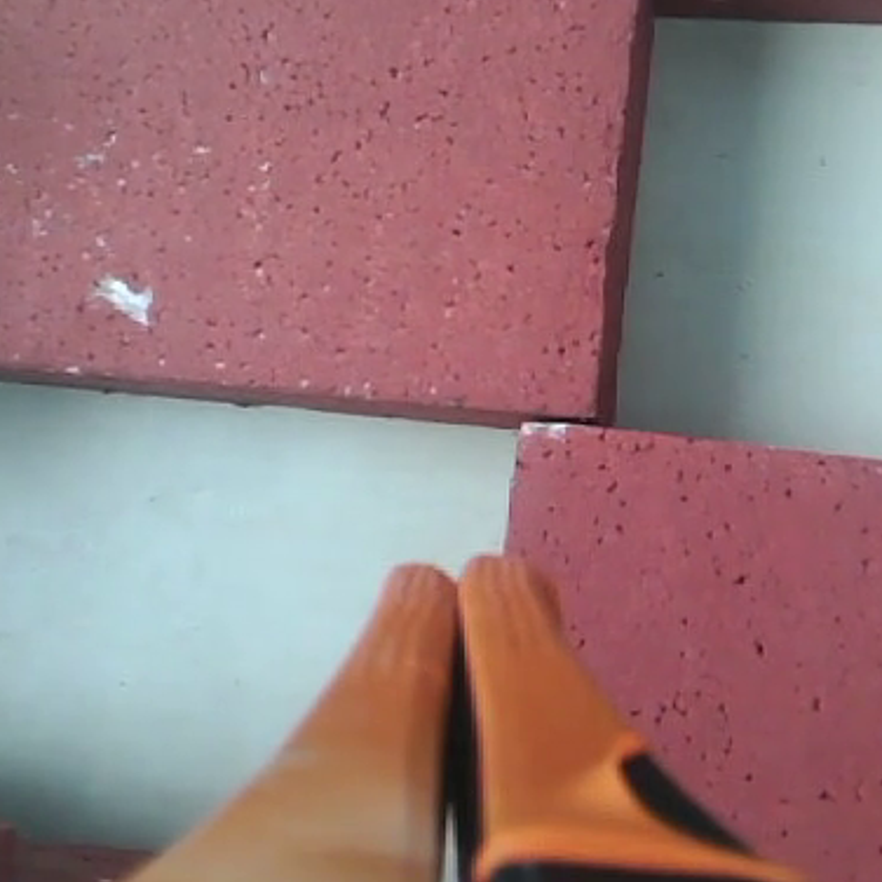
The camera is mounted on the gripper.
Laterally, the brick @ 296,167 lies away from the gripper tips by 4 cm left.
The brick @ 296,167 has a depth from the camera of 29 cm.
